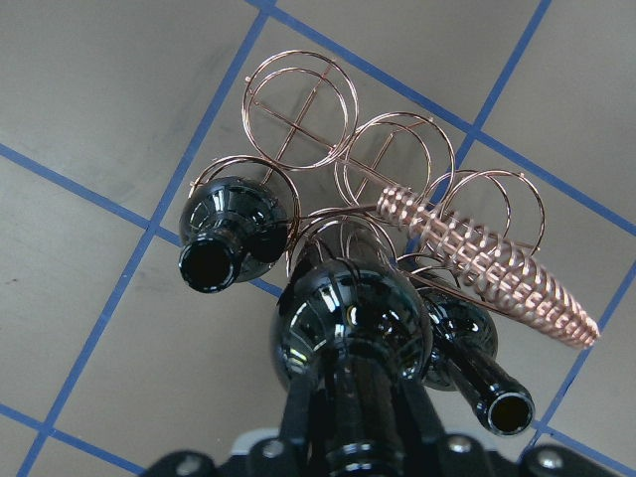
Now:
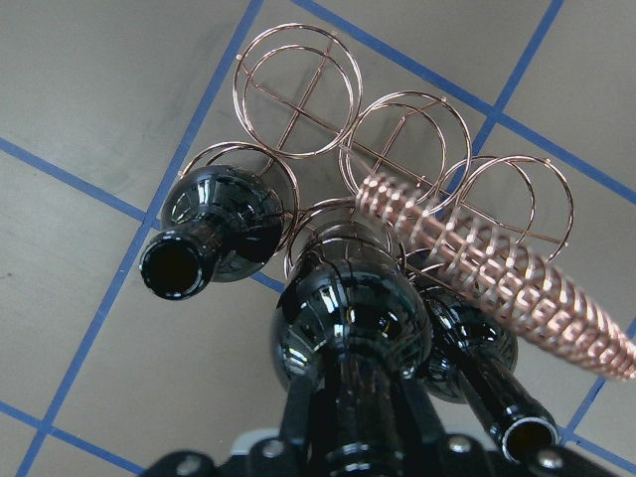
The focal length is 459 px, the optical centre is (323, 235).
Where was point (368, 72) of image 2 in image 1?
[360, 92]
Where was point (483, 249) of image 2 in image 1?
[477, 244]
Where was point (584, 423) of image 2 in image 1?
[557, 417]
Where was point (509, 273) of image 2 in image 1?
[496, 263]
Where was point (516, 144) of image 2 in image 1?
[493, 159]
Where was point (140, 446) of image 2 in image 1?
[140, 446]
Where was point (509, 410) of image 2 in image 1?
[492, 388]
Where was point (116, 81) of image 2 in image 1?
[124, 97]
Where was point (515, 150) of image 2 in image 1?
[492, 165]
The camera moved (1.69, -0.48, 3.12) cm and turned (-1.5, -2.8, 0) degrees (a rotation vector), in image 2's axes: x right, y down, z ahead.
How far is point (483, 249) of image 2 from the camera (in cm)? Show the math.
Same point in image 1: (477, 244)
Lens distortion: small
Corrected for the turn = (477, 244) rotated by (1.5, 2.8, 0) degrees = (502, 232)
Shift in x = 502 − 483 = 19 px
Pixels from centre = 502 − 323 = 179 px
Depth = (focal length × move right − pixels from centre × move ahead) ÷ shift = (459 × 1.69 − 179 × 3.12) ÷ 19 = (775.71 − 558.48) ÷ 19 = 217.23 ÷ 19 = 11.4 cm
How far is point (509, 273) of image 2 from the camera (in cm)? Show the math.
Same point in image 1: (496, 263)
Lens distortion: small
Corrected for the turn = (496, 263) rotated by (1.5, 2.8, 0) degrees = (522, 251)
Shift in y = 251 − 273 = -22 px
Pixels from centre = 251 − 235 = 16 px
Depth = (focal length × move down − pixels from centre × move ahead) ÷ shift = (459 × (-0.48) − 16 × 3.12) ÷ (-22) = (-220.32 − 49.92) ÷ (-22) = -270.24 ÷ (-22) = 12.3 cm
